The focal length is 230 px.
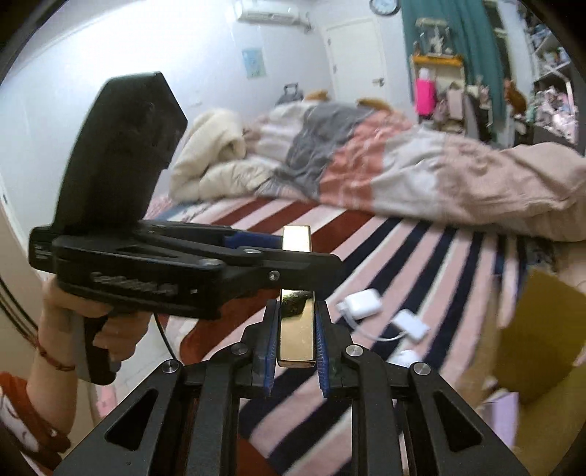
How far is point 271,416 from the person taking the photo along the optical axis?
0.707 feet

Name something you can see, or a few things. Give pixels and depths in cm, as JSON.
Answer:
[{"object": "bed", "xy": [421, 253], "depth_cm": 39.5}]

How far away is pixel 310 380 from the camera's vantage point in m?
0.25

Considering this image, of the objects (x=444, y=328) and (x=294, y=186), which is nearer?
(x=444, y=328)

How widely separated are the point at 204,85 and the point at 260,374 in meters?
2.56

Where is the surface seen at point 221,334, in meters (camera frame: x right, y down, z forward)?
(-0.111, 0.132, 0.323)

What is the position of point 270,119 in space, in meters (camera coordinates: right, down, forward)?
(-0.078, -0.480, 0.729)

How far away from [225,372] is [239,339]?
0.27 metres

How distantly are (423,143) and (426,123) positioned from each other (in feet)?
7.30

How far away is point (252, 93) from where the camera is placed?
82.83 inches

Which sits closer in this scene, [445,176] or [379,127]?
[445,176]

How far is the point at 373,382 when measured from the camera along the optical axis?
6.1 cm

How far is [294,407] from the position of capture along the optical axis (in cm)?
22.2

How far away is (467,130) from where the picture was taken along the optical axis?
1224 mm

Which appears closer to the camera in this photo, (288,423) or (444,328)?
(288,423)

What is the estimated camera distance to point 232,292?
0.07 m

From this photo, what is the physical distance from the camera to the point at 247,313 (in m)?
0.35

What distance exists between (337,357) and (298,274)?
38 mm
